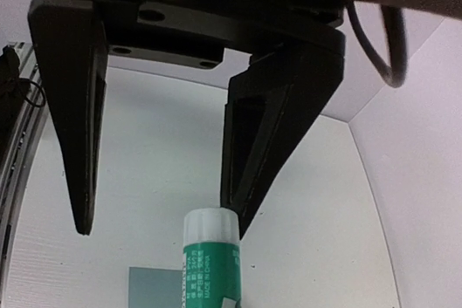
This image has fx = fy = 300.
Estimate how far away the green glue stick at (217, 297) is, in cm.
9.3
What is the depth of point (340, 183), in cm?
62.8
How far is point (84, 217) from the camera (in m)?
0.10
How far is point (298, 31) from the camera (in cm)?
8.5
